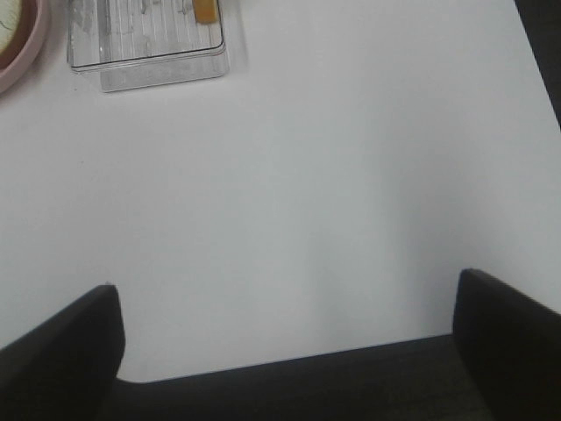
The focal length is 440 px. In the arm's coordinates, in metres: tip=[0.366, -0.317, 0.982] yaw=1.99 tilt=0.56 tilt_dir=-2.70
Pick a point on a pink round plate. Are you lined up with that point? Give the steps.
Pink round plate: pixel (22, 61)
Where the gripper would land: (277, 292)
Offset right in the picture: about -0.229 m
Offset up in the picture: about 0.201 m
Picture right, in the arm's axes = (cos(yaw), sin(yaw)) = (cos(1.99), sin(1.99)) = (-0.407, 0.913)
Picture up, in the arm's axes = (-sin(yaw), cos(yaw)) = (-0.913, -0.407)
Move = offset right * picture right + offset up * picture up = -0.229 * (-0.407, 0.913) + 0.201 * (-0.913, -0.407) = (-0.090, -0.291) m
Goal = tip + move = (0.366, -0.317) + (-0.090, -0.291) = (0.276, -0.608) m
Distance to move = sqrt((-0.090)^2 + (-0.291)^2) = 0.305 m
Lined up (within 0.02 m)? 0.305 >= 0.02, so no
